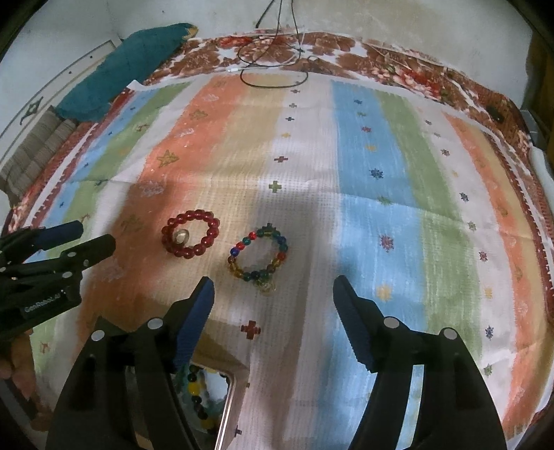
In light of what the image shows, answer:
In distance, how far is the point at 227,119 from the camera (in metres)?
0.36

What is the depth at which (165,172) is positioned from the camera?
30.2 centimetres

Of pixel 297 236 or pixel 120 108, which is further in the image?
pixel 120 108

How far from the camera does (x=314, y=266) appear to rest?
0.22 metres

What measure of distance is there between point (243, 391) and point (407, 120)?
545 mm

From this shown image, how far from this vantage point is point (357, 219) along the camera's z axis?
0.798 feet

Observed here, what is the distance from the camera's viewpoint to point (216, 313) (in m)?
0.20

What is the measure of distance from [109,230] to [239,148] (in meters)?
0.24

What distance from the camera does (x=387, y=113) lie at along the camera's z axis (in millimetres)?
382

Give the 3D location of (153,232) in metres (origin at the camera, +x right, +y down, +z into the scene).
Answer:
(-0.161, 0.009, 0.249)

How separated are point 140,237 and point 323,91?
461 millimetres

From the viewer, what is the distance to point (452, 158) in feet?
1.05

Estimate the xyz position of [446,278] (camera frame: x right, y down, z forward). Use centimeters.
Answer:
(21.6, 6.7, 20.7)

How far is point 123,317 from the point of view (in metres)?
0.19

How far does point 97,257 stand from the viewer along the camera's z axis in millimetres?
115

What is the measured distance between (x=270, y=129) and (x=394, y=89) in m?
0.43

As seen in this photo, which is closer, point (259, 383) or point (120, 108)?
point (259, 383)

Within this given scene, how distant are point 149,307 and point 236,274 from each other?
11.0 centimetres

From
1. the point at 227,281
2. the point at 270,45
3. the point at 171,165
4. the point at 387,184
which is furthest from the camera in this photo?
the point at 270,45

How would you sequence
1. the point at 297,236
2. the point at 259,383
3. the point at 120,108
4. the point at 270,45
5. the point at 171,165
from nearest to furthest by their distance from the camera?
the point at 259,383
the point at 297,236
the point at 171,165
the point at 120,108
the point at 270,45

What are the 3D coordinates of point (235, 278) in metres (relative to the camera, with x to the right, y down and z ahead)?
(-0.044, 0.056, 0.222)

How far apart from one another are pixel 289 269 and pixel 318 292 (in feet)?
0.13

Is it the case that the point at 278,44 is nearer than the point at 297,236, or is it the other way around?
the point at 297,236
